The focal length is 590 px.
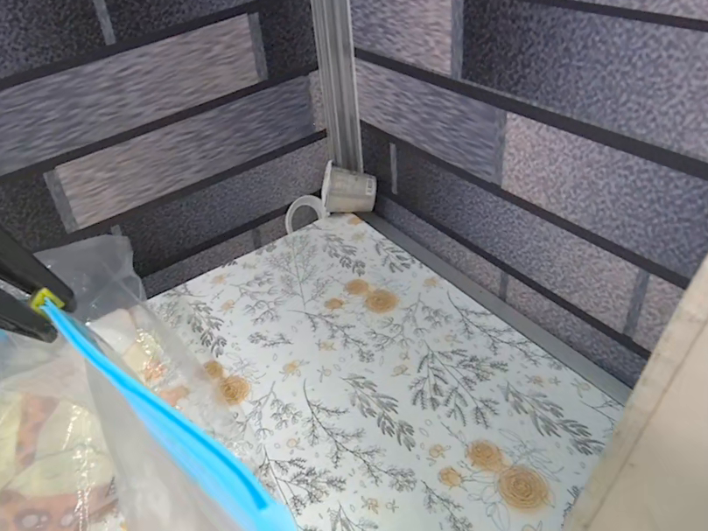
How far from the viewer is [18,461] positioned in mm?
545

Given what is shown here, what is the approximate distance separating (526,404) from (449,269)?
8.28 inches

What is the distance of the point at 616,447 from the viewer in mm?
368

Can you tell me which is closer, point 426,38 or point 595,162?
point 595,162

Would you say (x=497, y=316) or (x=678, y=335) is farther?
(x=497, y=316)

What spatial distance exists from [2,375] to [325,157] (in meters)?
0.511

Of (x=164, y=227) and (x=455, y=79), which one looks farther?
(x=164, y=227)

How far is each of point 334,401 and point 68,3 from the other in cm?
47.6

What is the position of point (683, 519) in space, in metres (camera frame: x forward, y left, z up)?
(0.340, -0.178, -0.130)

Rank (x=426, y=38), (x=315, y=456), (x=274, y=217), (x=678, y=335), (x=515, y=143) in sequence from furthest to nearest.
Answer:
(x=274, y=217) > (x=426, y=38) > (x=515, y=143) > (x=315, y=456) > (x=678, y=335)

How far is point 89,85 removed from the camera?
2.098 ft

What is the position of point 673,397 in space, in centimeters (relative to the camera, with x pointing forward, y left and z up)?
(33.1, -16.7, -6.6)

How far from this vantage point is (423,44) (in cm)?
67.4

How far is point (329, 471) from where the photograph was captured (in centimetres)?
52.3

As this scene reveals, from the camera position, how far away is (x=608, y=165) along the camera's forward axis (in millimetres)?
545

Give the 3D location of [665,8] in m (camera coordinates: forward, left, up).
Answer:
(0.459, -0.223, 0.174)

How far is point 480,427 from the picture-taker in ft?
1.813

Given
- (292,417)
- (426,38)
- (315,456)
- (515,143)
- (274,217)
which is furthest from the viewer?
(274,217)

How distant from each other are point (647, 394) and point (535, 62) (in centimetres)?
32.5

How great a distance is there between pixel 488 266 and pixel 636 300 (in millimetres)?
181

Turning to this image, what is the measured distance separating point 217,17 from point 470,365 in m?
0.474

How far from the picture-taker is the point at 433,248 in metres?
0.776

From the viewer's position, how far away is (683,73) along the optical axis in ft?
1.530
